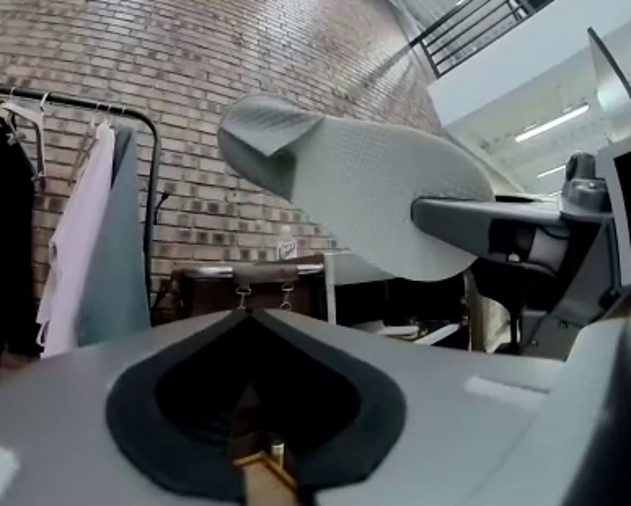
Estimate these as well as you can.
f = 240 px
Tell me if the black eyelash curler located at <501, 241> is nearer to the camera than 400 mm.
No black eyelash curler in view
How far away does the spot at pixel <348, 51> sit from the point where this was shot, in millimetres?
1743
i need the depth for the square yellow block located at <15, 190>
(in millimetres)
Square yellow block not found
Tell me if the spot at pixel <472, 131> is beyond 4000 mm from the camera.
No
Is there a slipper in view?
Yes
